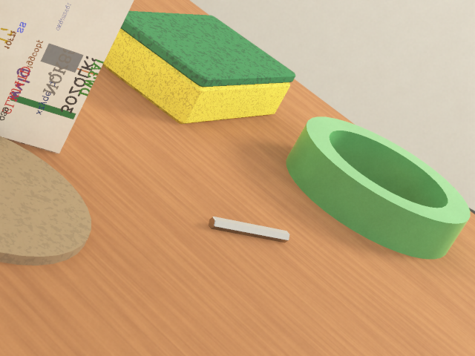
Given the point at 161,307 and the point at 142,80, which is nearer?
the point at 161,307

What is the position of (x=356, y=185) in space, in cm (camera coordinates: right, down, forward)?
(6.2, 0.4, 59.0)

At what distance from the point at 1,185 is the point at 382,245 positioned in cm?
23.0

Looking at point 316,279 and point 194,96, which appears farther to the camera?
point 194,96

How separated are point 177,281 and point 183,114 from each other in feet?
0.55

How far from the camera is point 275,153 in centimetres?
64.1

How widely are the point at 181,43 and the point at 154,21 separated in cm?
2.3

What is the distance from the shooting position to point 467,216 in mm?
628

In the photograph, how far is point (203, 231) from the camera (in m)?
0.51

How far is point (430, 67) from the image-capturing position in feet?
11.62

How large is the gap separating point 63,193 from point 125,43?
0.576ft

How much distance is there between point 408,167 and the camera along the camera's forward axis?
670 millimetres

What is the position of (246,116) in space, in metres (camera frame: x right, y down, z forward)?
(0.005, -0.036, 0.665)

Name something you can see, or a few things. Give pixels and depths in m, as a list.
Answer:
- sponge [196,67]: 0.603 m

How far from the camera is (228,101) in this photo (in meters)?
0.63

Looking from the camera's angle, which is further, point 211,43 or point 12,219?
point 211,43

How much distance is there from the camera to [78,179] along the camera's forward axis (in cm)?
49.0

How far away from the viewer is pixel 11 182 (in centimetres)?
44.8
